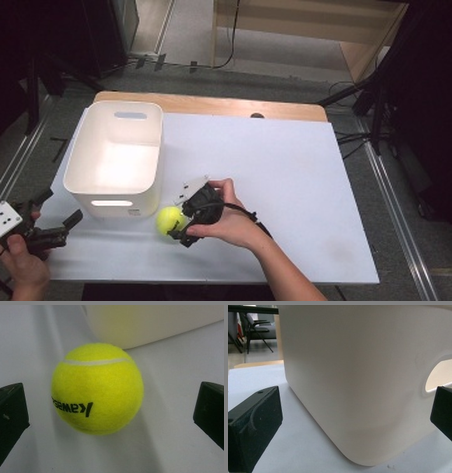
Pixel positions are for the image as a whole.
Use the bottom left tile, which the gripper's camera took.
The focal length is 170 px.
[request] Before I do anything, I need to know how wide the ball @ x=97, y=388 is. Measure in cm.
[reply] 6.2
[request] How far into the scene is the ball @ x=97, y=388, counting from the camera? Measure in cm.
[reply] 9.8
